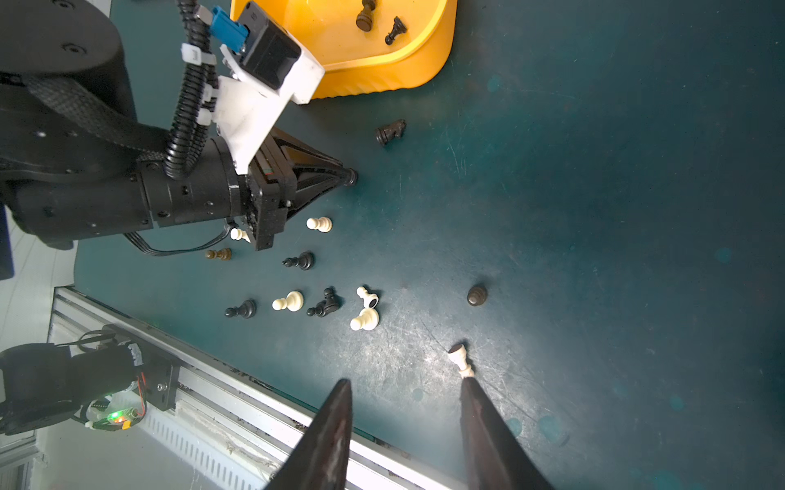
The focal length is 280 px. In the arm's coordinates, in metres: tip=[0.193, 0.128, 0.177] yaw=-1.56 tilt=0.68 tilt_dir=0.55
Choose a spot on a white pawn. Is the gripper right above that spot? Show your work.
White pawn: at (292, 301)
Going straight down, the gripper lands at: (469, 320)
Error right in the picture ≈ -0.199 m
Error up in the picture ≈ 0.007 m
Picture right, in the arm's axes = (cos(yaw), sin(yaw)) = (cos(-1.56), sin(-1.56)) = (0.011, -1.000)
Picture up, in the arm's axes = (-sin(yaw), cos(yaw)) = (1.000, 0.011)
Move = error right × picture right + error up × picture up = -0.199 × (0.011, -1.000) + 0.007 × (1.000, 0.011) = (0.005, 0.199) m
Goal = tip + move = (0.193, 0.128) + (0.005, 0.199) = (0.198, 0.327) m
Length of the move = √(0.005² + 0.199²) = 0.199 m
Lined up (within 0.02 m)? 0.199 ≥ 0.02, so no
